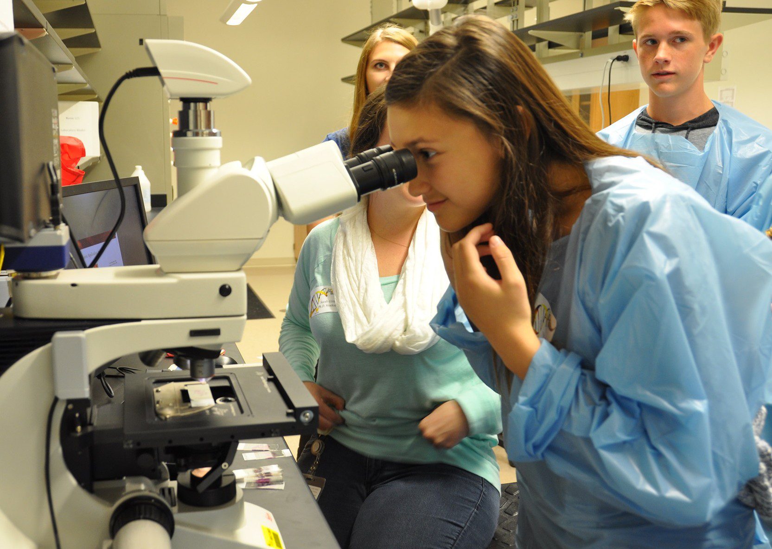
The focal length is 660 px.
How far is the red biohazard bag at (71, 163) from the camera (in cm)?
247.5
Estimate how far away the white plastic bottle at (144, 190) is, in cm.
262.1
